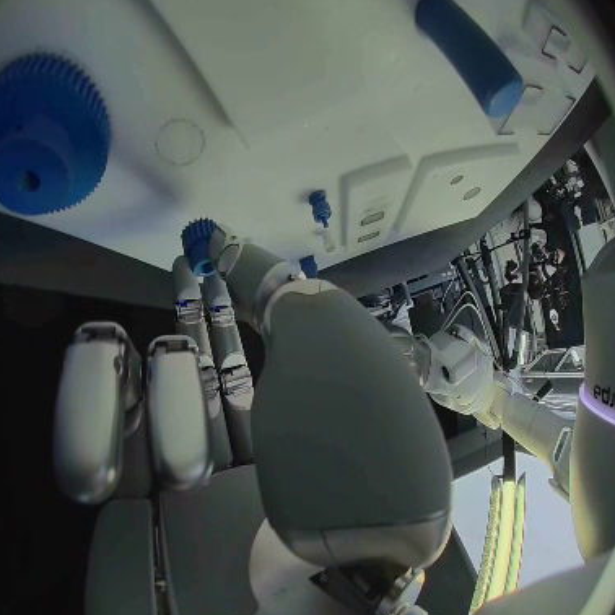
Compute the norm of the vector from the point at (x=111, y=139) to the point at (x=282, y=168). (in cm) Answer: Estimated: 9.4 centimeters.
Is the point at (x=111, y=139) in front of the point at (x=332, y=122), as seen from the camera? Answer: yes
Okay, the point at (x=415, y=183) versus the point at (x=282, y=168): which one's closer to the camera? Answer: The point at (x=282, y=168) is in front.
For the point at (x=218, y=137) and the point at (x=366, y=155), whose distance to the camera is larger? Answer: The point at (x=366, y=155) is the more distant one.
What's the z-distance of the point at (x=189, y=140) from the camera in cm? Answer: About 8.5 centimeters.
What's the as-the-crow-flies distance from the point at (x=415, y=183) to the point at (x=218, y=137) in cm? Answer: About 16.2 centimeters.
